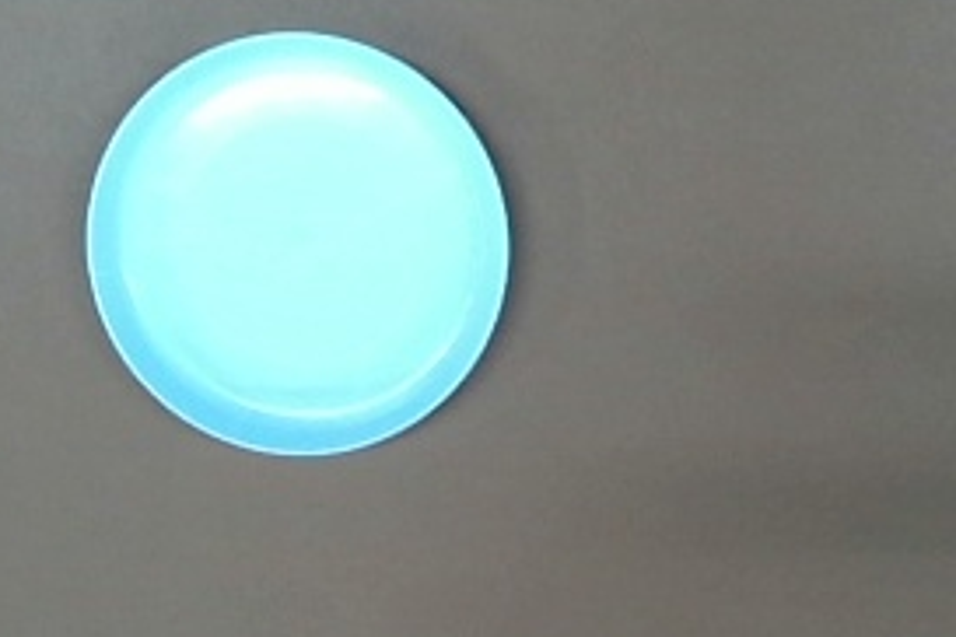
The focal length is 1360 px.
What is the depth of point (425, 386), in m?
0.610
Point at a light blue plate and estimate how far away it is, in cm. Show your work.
Location: (299, 208)
Edge pixels: (147, 93), (447, 393)
Apparent span = √((447 − 147)² + (393 − 93)²) = 424 px
Actual span ≈ 18.5 cm
Depth = focal length × actual span ÷ apparent span = 1360 × 18.5 ÷ 424 = 59.3 cm
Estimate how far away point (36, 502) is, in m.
0.636
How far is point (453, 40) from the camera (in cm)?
59.9
